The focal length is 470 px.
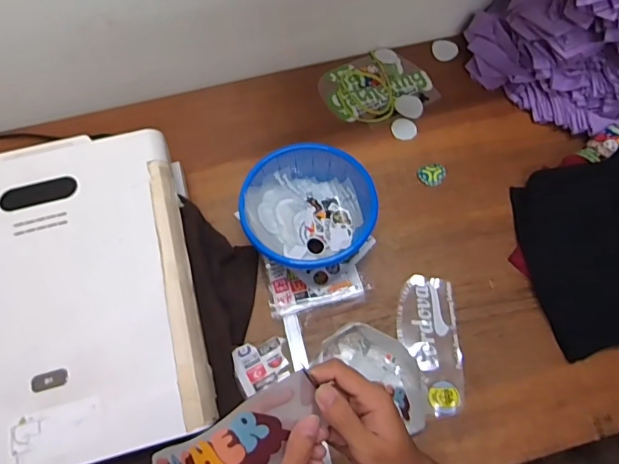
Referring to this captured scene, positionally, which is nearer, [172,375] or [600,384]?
[172,375]

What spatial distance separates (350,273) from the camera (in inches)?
35.07

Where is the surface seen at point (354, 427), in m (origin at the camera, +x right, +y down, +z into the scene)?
(0.035, 0.148, 0.356)

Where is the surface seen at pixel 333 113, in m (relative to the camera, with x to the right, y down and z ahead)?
(0.053, -0.263, 1.044)

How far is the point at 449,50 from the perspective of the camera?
3.595 ft

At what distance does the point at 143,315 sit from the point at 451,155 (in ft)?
2.272

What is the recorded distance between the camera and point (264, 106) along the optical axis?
106.7 centimetres

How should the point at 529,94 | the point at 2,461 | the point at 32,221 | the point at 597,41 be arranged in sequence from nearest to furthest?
the point at 2,461 < the point at 32,221 < the point at 597,41 < the point at 529,94

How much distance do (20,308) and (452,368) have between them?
2.272 feet

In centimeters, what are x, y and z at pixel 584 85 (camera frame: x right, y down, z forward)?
(55.3, -29.6, 93.6)

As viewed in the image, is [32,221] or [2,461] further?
[32,221]

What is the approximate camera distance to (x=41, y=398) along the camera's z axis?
65.1 cm

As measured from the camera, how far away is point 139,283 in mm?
708

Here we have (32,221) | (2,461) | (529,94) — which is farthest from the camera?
(529,94)

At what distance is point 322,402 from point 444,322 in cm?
55.1

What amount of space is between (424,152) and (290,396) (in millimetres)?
751

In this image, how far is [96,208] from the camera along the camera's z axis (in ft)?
2.507

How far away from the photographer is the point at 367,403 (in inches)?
14.60

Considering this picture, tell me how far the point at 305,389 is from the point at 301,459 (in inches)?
2.01

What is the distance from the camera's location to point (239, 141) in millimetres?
1035

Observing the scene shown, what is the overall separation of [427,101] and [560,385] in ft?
2.088

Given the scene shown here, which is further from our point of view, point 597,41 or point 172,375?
point 597,41

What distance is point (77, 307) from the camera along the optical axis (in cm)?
69.4
